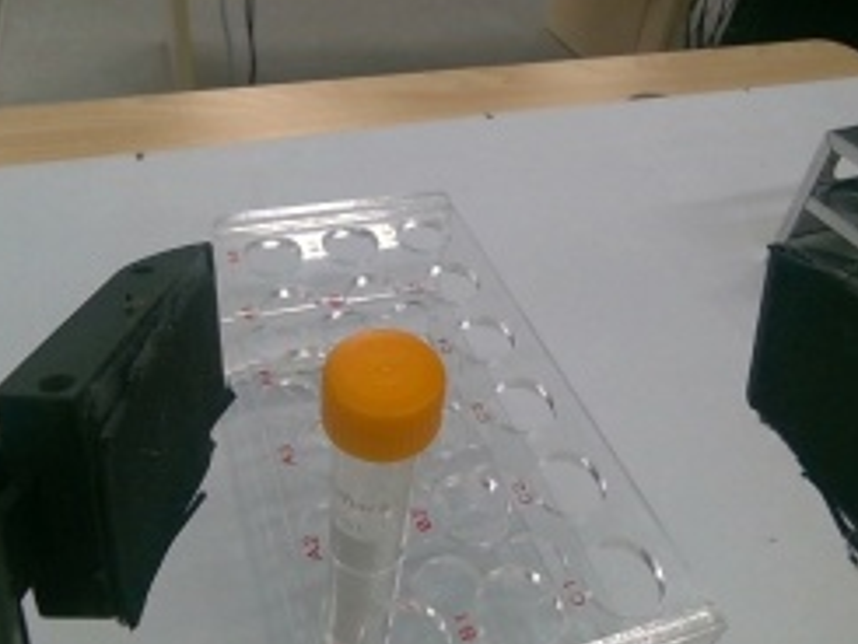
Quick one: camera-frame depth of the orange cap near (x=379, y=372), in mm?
It's roughly 126 millimetres from the lens.
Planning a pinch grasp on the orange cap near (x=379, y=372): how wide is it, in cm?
About 1.9 centimetres, judging by the image.
